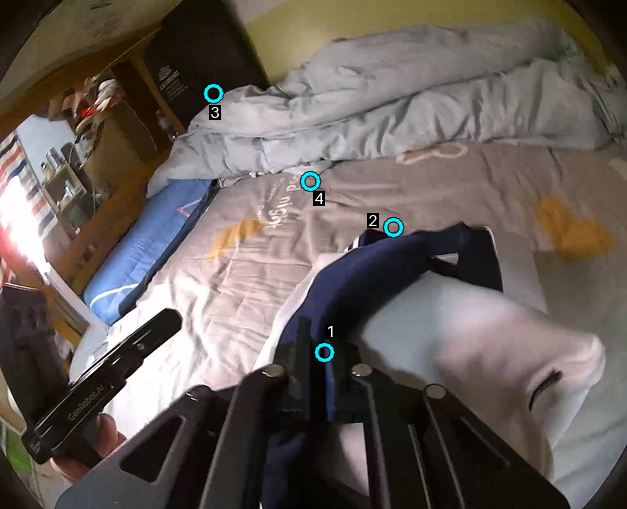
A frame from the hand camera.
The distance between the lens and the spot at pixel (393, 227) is 0.312 metres.
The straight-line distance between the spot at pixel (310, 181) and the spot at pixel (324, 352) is 0.461 metres.
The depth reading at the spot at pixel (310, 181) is 0.502 metres.
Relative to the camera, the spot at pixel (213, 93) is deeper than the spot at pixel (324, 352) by 0.674 metres.
